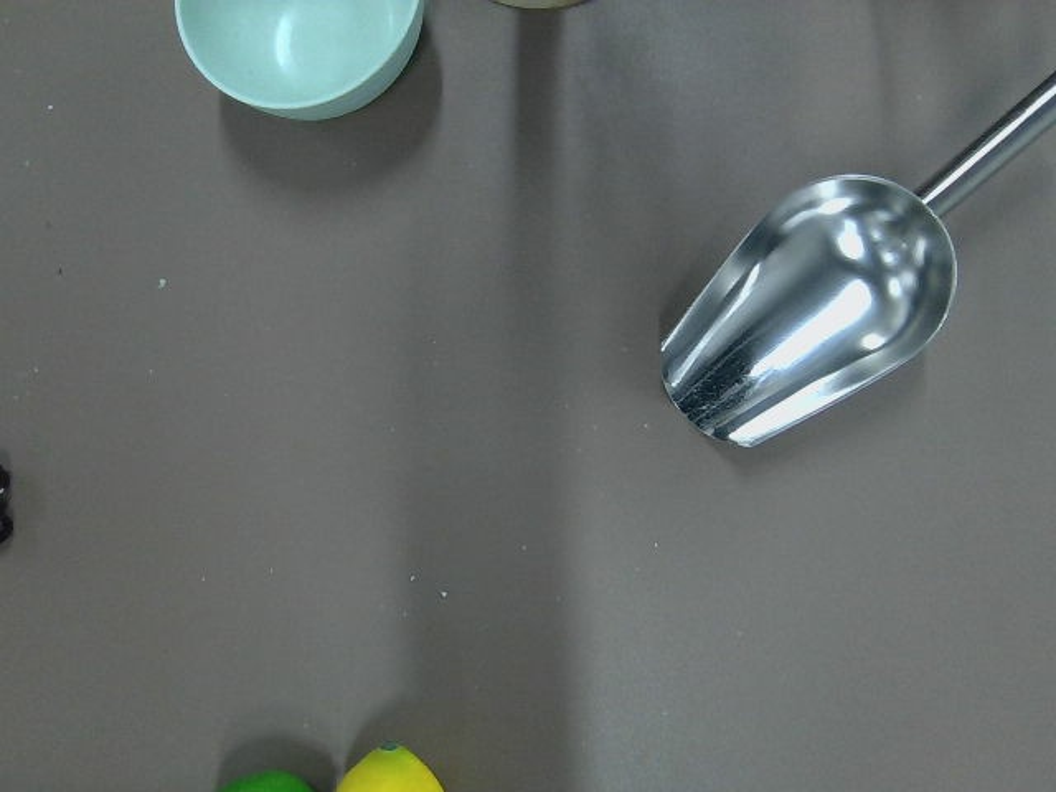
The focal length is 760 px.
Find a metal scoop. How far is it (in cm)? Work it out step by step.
Pixel: (834, 292)
Opposite edges: (831, 179), (923, 345)
Apparent size = √((923 − 831)² + (345 − 179)²) = 190 px
Physical size ≈ 9.0 cm
Depth = focal length × physical size / apparent size = 760 × 9.0 / 190 = 36.0 cm
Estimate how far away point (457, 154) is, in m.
0.43
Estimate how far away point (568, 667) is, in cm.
40.8
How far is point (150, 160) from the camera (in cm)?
46.0
